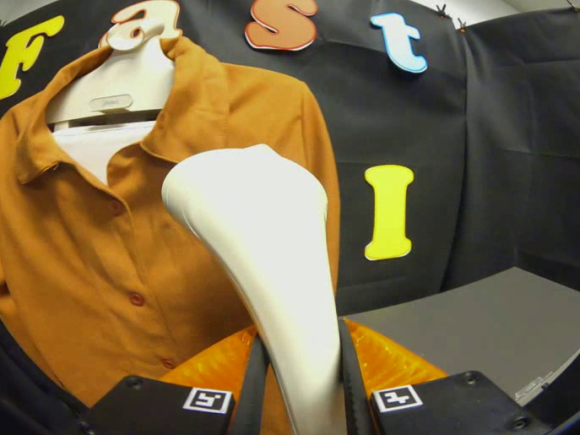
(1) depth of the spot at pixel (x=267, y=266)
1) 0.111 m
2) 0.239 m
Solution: 1)
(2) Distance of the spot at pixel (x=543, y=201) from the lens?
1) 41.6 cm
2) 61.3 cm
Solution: 2)
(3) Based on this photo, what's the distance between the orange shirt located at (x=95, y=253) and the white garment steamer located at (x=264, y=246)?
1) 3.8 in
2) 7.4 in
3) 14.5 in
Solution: 2)
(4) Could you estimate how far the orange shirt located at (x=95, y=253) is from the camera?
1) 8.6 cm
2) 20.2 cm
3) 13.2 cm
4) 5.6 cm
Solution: 2)
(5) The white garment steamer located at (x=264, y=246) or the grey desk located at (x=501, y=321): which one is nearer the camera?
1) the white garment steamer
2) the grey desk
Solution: 1)
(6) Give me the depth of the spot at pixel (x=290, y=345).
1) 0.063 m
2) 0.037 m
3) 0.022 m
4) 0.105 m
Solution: 4)
